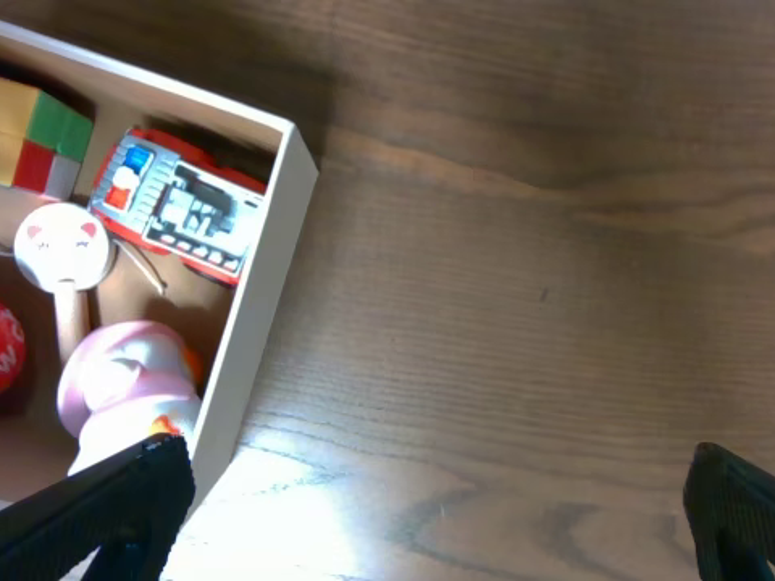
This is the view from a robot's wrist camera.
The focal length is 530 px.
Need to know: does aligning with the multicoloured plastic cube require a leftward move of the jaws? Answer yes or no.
yes
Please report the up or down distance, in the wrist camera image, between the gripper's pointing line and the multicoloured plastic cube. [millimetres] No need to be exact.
up by 35
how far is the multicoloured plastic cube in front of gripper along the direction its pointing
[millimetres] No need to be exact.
179
